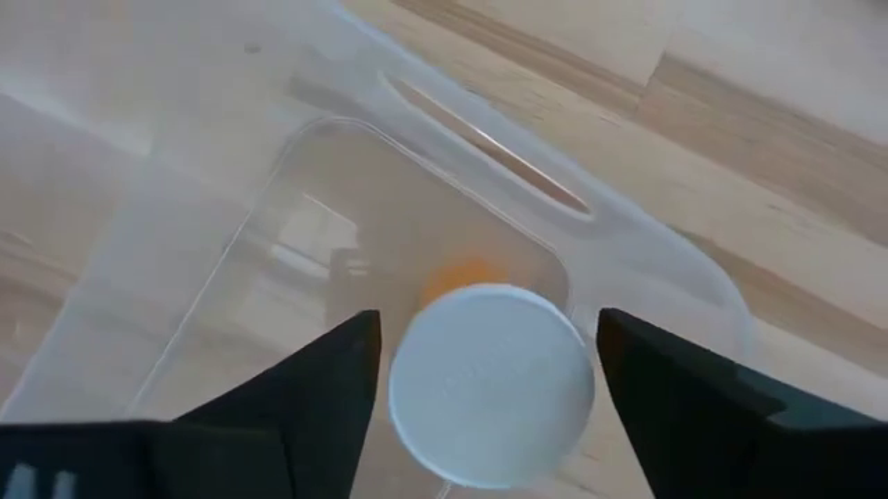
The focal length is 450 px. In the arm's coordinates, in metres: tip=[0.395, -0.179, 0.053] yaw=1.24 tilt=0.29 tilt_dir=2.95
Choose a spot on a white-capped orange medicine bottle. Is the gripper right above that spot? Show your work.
White-capped orange medicine bottle: at (484, 381)
Spot straight below the gripper: (498, 324)
Gap right in the image ~ -0.004 m
Gap up in the image ~ -0.010 m
Image right, in the arm's axes = (cos(yaw), sin(yaw)) = (cos(1.24), sin(1.24)) = (0.325, 0.946)
Image up, in the arm's axes = (-sin(yaw), cos(yaw)) = (-0.946, 0.325)
Move = gap right * image right + gap up * image up = -0.004 * (0.325, 0.946) + (-0.010) * (-0.946, 0.325) = (0.008, -0.007) m
New position = tip + move = (0.395, -0.179) + (0.008, -0.007) = (0.403, -0.186) m
Length of the move = sqrt(0.008**2 + (-0.007)**2) = 0.011 m
Lined up (within 0.02 m)? 0.011 < 0.02, so yes
